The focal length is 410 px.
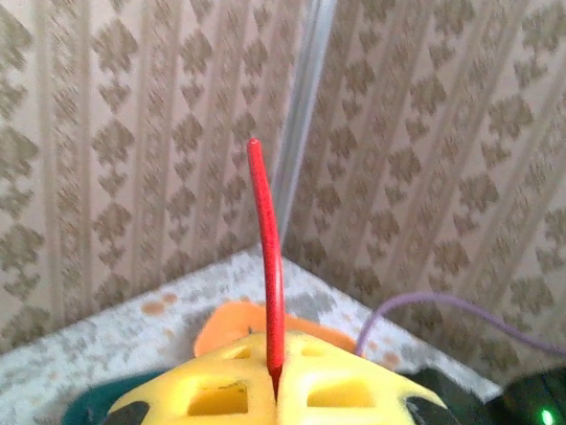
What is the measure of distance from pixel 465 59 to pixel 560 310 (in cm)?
44.2

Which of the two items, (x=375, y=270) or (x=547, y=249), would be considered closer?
(x=547, y=249)

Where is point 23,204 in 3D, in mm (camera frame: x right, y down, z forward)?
(-344, -10, 525)

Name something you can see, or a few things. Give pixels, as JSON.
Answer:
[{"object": "thin red cable", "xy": [268, 236]}]

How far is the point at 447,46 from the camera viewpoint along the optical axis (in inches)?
27.24

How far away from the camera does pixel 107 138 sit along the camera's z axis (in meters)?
0.583

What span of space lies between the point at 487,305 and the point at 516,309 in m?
0.047

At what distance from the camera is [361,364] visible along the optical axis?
75mm

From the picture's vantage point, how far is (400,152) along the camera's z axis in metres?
0.787

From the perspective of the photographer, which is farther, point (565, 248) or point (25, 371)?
point (565, 248)

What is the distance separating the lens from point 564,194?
63.8 cm

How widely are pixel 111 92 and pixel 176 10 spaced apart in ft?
0.511

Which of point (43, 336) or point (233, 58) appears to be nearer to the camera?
point (43, 336)

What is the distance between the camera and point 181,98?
0.658 meters

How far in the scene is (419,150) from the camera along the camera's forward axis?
765mm

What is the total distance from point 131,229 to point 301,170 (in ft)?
1.366

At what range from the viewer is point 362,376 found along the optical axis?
7.1 centimetres

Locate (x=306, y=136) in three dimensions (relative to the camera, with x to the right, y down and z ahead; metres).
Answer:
(0.051, -0.170, 0.913)
